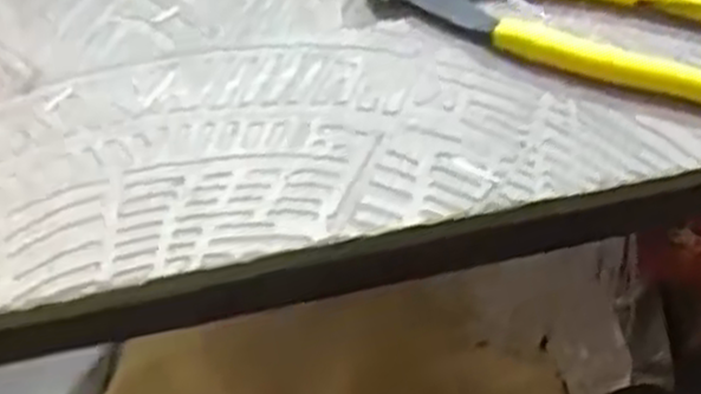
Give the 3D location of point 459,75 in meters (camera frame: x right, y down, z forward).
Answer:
(0.043, -0.048, 0.372)

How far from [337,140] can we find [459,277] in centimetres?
66.5

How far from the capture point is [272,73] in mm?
382

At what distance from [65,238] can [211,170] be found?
2.23 inches

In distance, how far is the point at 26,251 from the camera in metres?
0.35

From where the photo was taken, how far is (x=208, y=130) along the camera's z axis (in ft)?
1.21

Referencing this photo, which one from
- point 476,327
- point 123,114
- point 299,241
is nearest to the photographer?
point 299,241

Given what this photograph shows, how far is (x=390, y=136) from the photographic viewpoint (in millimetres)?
360

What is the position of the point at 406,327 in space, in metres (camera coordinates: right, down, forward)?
(0.063, 0.147, 1.043)

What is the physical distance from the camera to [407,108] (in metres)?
0.37

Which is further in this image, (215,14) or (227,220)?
(215,14)

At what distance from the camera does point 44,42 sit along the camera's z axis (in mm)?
400

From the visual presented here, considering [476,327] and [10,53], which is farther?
[476,327]

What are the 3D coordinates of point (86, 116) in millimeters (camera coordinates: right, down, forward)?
(-101, -30, 378)

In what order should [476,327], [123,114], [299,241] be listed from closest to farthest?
[299,241] → [123,114] → [476,327]

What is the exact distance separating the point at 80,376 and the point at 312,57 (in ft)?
2.52

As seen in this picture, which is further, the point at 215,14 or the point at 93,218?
the point at 215,14

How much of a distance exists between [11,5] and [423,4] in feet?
0.56

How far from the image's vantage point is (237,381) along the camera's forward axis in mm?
1043

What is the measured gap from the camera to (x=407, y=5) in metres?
0.39

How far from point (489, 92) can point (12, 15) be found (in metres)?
0.20

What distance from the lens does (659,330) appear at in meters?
1.11

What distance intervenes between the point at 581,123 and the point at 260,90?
0.13 meters
